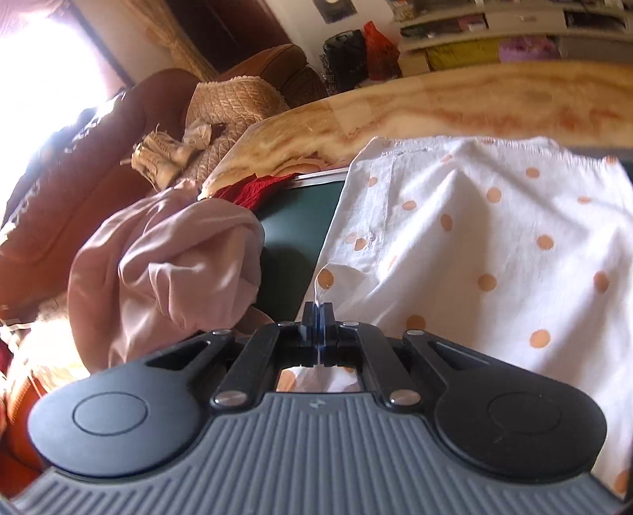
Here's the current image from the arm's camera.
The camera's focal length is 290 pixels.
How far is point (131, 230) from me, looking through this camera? about 11.6 inches
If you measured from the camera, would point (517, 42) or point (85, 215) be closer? point (517, 42)
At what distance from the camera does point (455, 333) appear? about 6.4 inches
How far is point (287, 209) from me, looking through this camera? about 13.5 inches
